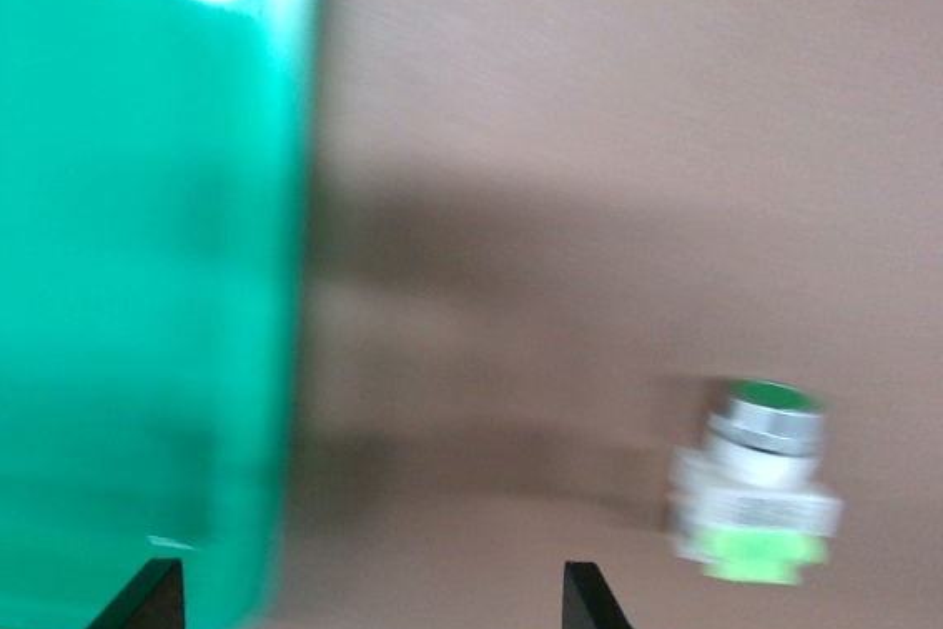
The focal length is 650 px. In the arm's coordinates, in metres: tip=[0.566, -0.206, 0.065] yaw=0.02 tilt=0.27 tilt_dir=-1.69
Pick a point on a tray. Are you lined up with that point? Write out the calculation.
Tray: pixel (80, 258)
Where the gripper would land: (394, 436)
Error right in the picture ≈ -0.102 m
Error up in the picture ≈ 0.067 m
Picture right, in the arm's axes = (cos(yaw), sin(yaw)) = (cos(0.02), sin(0.02)) = (1.000, 0.020)
Picture up, in the arm's axes = (-sin(yaw), cos(yaw)) = (-0.020, 1.000)
Move = error right * picture right + error up * picture up = -0.102 * (1.000, 0.020) + 0.067 * (-0.020, 1.000) = (-0.103, 0.065) m
Target = tip + move = (0.566, -0.206) + (-0.103, 0.065) = (0.463, -0.141) m
Length of the move = sqrt((-0.103)^2 + 0.065^2) = 0.122 m
Lined up (within 0.02 m)? 0.122 >= 0.02, so no
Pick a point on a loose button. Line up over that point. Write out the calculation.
Loose button: pixel (759, 483)
Where the gripper would land: (394, 436)
Error right in the picture ≈ 0.121 m
Error up in the picture ≈ -0.005 m
Picture right, in the arm's axes = (cos(yaw), sin(yaw)) = (cos(0.02), sin(0.02)) = (1.000, 0.020)
Picture up, in the arm's axes = (-sin(yaw), cos(yaw)) = (-0.020, 1.000)
Move = error right * picture right + error up * picture up = 0.121 * (1.000, 0.020) + (-0.005) * (-0.020, 1.000) = (0.121, -0.003) m
Target = tip + move = (0.566, -0.206) + (0.121, -0.003) = (0.687, -0.209) m
Length of the move = sqrt(0.121^2 + (-0.003)^2) = 0.121 m
Lined up to begin with (within 0.02 m)? 0.121 >= 0.02, so no
